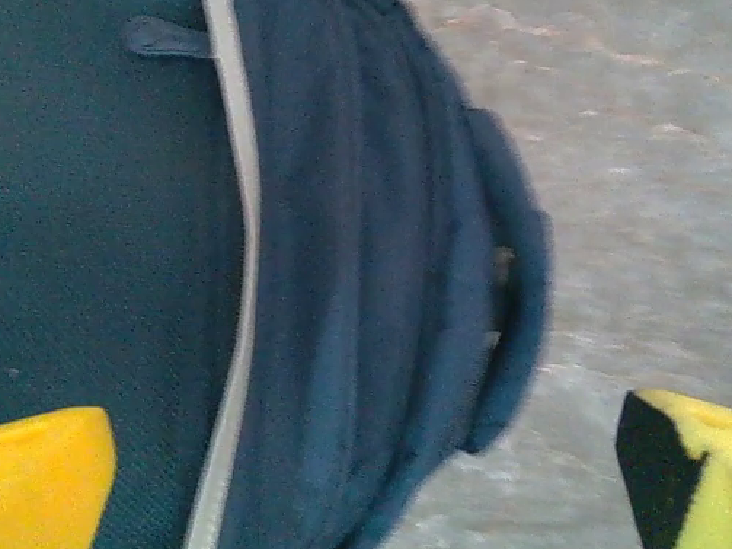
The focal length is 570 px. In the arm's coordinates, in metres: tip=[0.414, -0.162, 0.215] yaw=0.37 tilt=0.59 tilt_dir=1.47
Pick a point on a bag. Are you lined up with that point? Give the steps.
Bag: at (73, 182)
Where the gripper would land: (279, 336)
Gap right in the picture ≈ -0.063 m
Gap up in the picture ≈ 0.049 m
Picture right, in the arm's axes = (cos(yaw), sin(yaw)) = (cos(0.37), sin(0.37)) = (0.932, 0.362)
Picture up, in the arm's axes = (-sin(yaw), cos(yaw)) = (-0.362, 0.932)
Move = gap right × picture right + gap up × picture up = -0.063 × (0.932, 0.362) + 0.049 × (-0.362, 0.932) = (-0.076, 0.023) m
Goal = tip + move = (0.414, -0.162) + (-0.076, 0.023) = (0.338, -0.139) m
Distance to move = √((-0.076)² + 0.023²) = 0.079 m
Lined up (within 0.02 m)? 0.079 ≥ 0.02, so no
